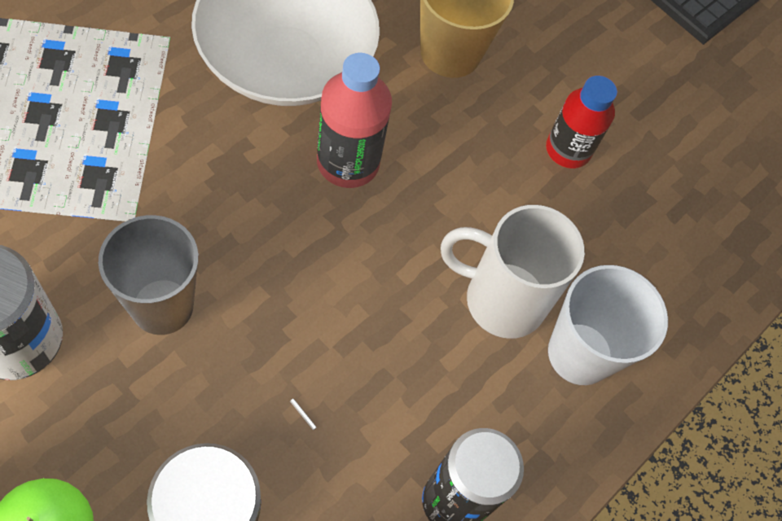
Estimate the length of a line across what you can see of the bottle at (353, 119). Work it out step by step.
Real size: about 5.8 cm
Opposite edges: (320, 117), (387, 123)
Size in the image = sqrt((387 - 320)^2 + (123 - 117)^2) = 67 px
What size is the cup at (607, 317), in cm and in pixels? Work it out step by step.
Real size: about 10.7 cm
Opposite edges: (548, 348), (657, 292)
Size in the image = sqrt((657 - 548)^2 + (348 - 292)^2) = 123 px
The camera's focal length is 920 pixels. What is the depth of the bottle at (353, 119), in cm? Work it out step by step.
Distance from the camera = focal length * real size / size in the image = 920 * 5.8 / 67 = 79.6 cm
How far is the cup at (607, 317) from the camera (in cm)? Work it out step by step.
Distance from the camera = focal length * real size / size in the image = 920 * 10.7 / 123 = 80.0 cm
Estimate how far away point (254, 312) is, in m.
0.800
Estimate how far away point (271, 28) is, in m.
0.930
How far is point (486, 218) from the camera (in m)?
0.868
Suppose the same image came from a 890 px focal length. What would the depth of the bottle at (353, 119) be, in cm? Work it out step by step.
Distance from the camera = focal length * real size / size in the image = 890 * 5.8 / 67 = 77.0 cm
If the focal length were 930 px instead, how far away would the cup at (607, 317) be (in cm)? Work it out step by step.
Distance from the camera = focal length * real size / size in the image = 930 * 10.7 / 123 = 80.9 cm
